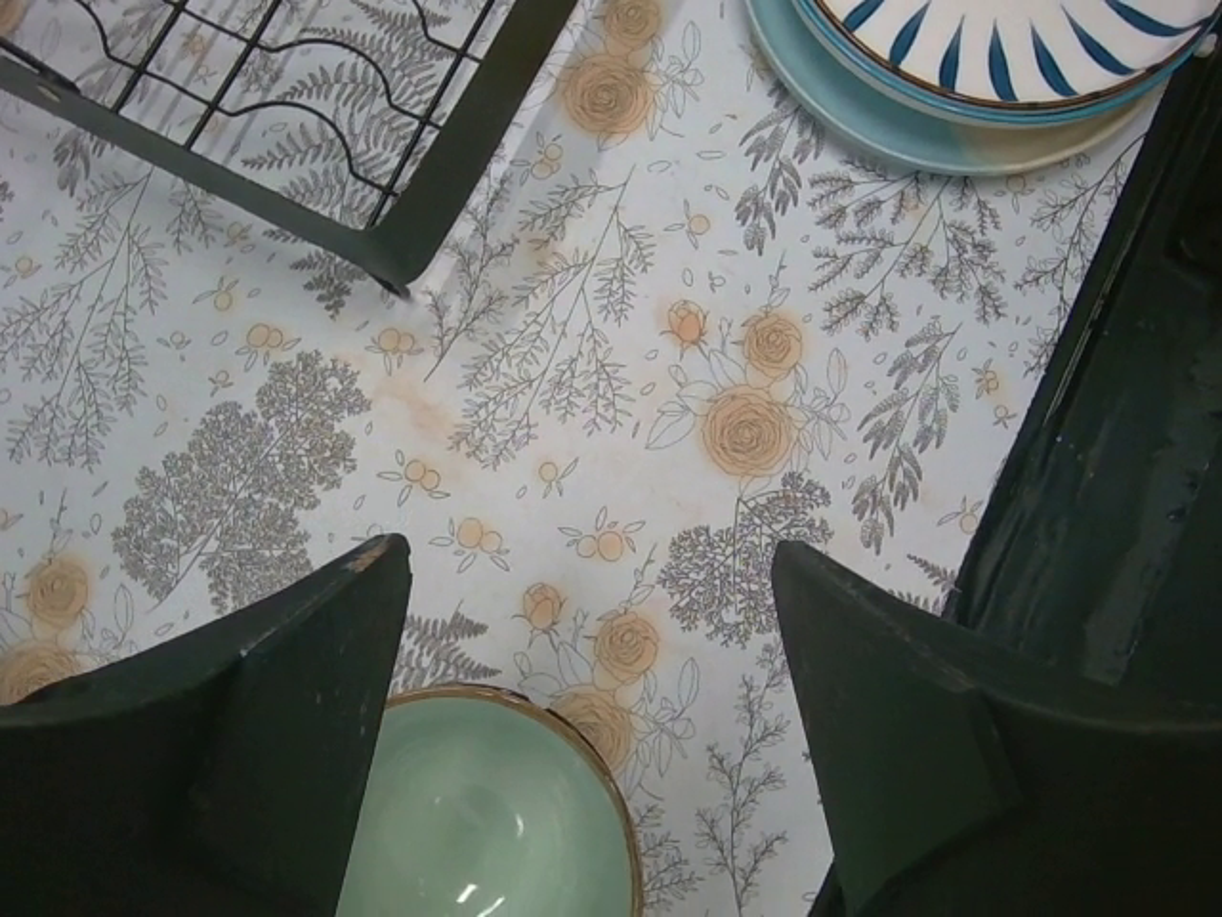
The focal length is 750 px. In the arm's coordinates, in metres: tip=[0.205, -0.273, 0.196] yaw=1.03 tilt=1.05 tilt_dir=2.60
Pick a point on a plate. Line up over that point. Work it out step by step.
Plate: at (493, 816)
Going straight down, the gripper lands at: (588, 578)
Offset right in the picture ≈ -0.033 m
Offset up in the picture ≈ -0.086 m
Picture right, in the arm's axes = (cos(yaw), sin(yaw)) = (cos(1.03), sin(1.03)) = (0.515, 0.857)
Picture up, in the arm's axes = (-sin(yaw), cos(yaw)) = (-0.857, 0.515)
Move = offset right * picture right + offset up * picture up = -0.033 * (0.515, 0.857) + (-0.086) * (-0.857, 0.515) = (0.057, -0.073) m
New position = tip + move = (0.205, -0.273) + (0.057, -0.073) = (0.262, -0.346) m
Distance to move = sqrt(0.057^2 + (-0.073)^2) = 0.093 m
Lined up before the move (within 0.02 m)? 0.093 >= 0.02, so no
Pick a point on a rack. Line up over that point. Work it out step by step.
Rack: at (405, 123)
Going straight down, the gripper lands at: (588, 578)
Offset right in the picture ≈ -0.088 m
Offset up in the picture ≈ 0.209 m
Picture right, in the arm's axes = (cos(yaw), sin(yaw)) = (cos(1.03), sin(1.03)) = (0.515, 0.857)
Picture up, in the arm's axes = (-sin(yaw), cos(yaw)) = (-0.857, 0.515)
Move = offset right * picture right + offset up * picture up = -0.088 * (0.515, 0.857) + 0.209 * (-0.857, 0.515) = (-0.224, 0.032) m
New position = tip + move = (0.205, -0.273) + (-0.224, 0.032) = (-0.019, -0.241) m
Distance to move = sqrt((-0.224)^2 + 0.032^2) = 0.226 m
Lined up before the move (within 0.02 m)? 0.226 >= 0.02, so no
